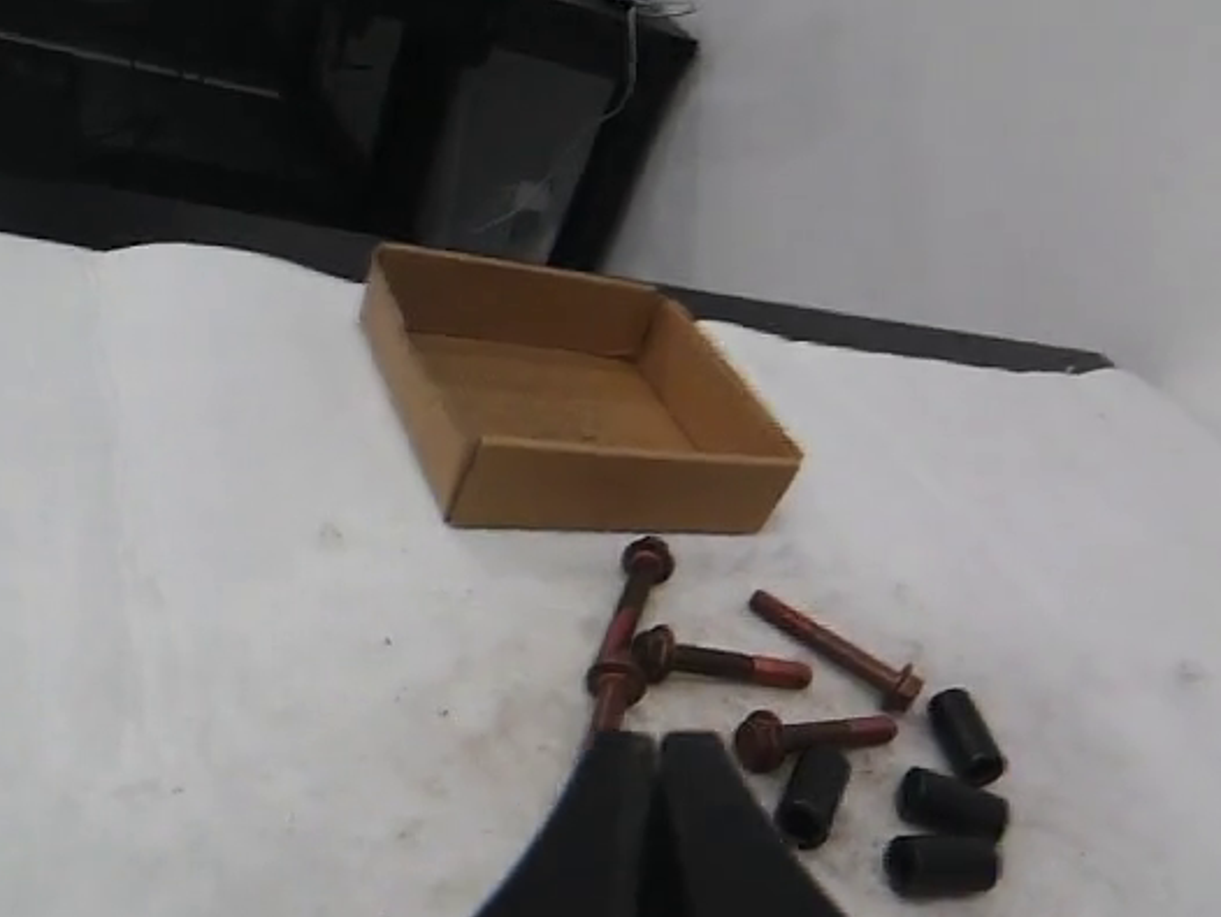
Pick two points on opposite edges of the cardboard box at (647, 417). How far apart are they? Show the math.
Actual span ≈ 17.5 cm
Edges: (385, 379), (789, 439)
Apparent span = √((789 - 385)² + (439 - 379)²) = 408 px
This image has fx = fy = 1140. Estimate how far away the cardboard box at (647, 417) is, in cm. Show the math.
Depth = focal length × actual span / apparent span = 1140 × 17.5 / 408 = 48.9 cm
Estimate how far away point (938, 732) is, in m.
0.430
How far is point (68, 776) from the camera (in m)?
0.284
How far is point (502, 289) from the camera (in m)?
0.541
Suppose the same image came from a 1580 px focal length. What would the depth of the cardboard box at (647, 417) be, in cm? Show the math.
Depth = focal length × actual span / apparent span = 1580 × 17.5 / 408 = 67.8 cm
